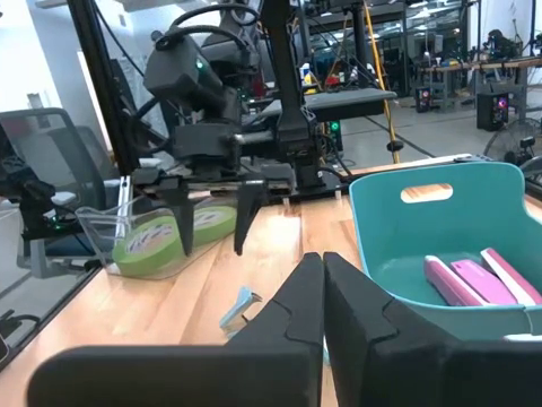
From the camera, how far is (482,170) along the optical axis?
1.330ft

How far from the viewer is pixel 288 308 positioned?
0.070m

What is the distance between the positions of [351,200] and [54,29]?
5392mm

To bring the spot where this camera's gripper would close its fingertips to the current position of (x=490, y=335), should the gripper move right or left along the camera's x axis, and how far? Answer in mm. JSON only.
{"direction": "right", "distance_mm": 102}

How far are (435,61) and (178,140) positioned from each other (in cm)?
564.1

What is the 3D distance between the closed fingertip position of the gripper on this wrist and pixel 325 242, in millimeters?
465

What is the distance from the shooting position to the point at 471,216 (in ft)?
1.392

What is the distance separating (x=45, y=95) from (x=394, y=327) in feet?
17.871

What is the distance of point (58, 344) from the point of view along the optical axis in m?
0.435

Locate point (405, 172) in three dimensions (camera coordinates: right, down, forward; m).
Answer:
(0.161, -0.037, 0.426)

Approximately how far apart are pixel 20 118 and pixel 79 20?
1422mm

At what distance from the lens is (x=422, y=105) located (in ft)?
17.835

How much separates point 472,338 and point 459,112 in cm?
620.8

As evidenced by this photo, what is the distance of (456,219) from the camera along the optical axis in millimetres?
432

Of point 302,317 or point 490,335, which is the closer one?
point 302,317

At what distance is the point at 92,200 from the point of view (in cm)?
209.5

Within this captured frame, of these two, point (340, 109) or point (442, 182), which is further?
point (340, 109)

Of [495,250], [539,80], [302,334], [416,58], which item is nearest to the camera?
[302,334]

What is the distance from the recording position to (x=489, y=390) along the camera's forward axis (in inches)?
1.36

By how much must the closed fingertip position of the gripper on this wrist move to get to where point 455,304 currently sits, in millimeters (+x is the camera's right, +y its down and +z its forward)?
(161, 78, 232)

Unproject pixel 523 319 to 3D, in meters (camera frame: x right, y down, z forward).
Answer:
(0.131, 0.060, 0.181)

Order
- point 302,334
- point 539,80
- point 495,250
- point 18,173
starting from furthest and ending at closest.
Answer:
point 539,80 → point 18,173 → point 495,250 → point 302,334

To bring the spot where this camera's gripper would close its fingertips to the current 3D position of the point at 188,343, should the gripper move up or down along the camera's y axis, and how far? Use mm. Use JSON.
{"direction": "down", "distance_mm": 129}

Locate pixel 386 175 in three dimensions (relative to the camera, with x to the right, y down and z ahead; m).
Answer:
(0.139, -0.033, 0.430)

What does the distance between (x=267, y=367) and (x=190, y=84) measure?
0.392 m

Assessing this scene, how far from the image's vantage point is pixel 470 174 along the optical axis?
1.353ft

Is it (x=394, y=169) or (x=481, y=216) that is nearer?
(x=481, y=216)
